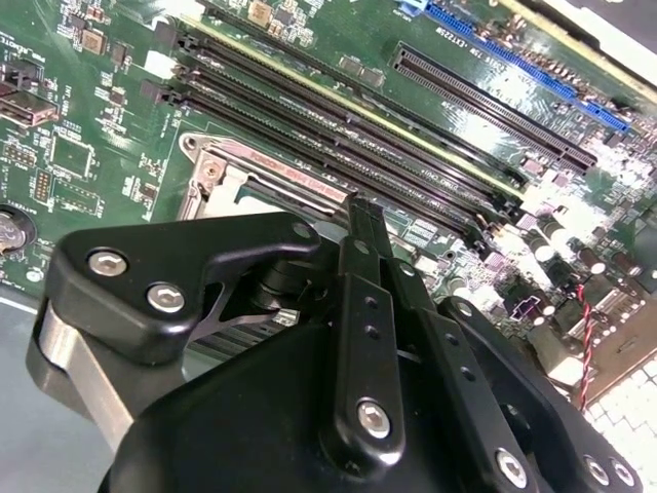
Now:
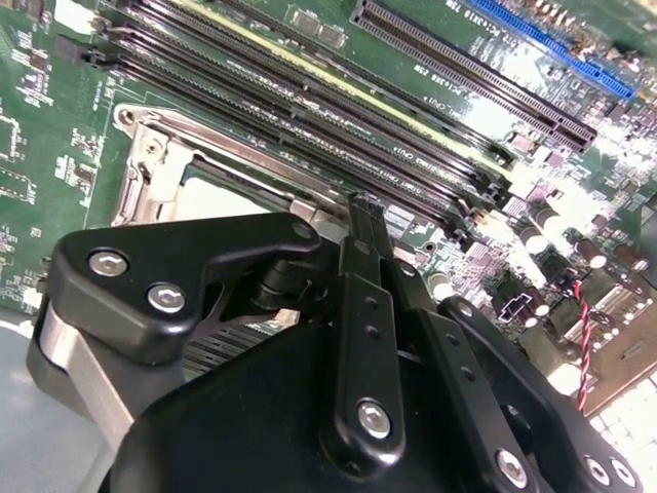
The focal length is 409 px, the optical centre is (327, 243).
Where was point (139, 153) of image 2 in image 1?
[199, 174]
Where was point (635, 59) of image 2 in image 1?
[628, 112]
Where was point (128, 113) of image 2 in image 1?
[191, 140]
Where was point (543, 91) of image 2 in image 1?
[551, 124]
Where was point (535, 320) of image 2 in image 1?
[542, 319]
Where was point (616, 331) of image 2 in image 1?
[613, 328]
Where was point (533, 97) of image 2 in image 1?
[543, 129]
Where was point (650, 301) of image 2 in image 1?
[643, 302]
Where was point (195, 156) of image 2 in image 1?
[249, 178]
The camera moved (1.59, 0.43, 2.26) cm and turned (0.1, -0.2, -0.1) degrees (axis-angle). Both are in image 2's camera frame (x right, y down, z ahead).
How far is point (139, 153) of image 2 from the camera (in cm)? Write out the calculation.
Match in image 1: (199, 174)
Lens distortion: small
With the camera's turn undone = (199, 174) rotated by (-0.1, 0.2, 0.1) degrees = (201, 175)
Disparity in x = 201 - 139 = 62 px
Pixels from centre = 201 - 327 = -126 px
Depth = (focal length · move right - pixels from centre · move ahead) / disparity = (409 · 1.59 - (-126) · 2.26) / 62 = (650.31 - (-284.76)) / 62 = 935.07 / 62 = 15.1 cm
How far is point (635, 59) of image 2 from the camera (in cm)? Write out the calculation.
Match in image 1: (628, 112)
Lens distortion: small
With the camera's turn undone = (628, 112) rotated by (-0.1, 0.2, 0.1) degrees = (630, 113)
Disparity in y = 113 - 59 = 54 px
Pixels from centre = 113 - 243 = -130 px
Depth = (focal length · move down - pixels from centre · move ahead) / disparity = (409 · 0.43 - (-130) · 2.26) / 54 = (175.87 - (-293.8)) / 54 = 469.67 / 54 = 8.7 cm
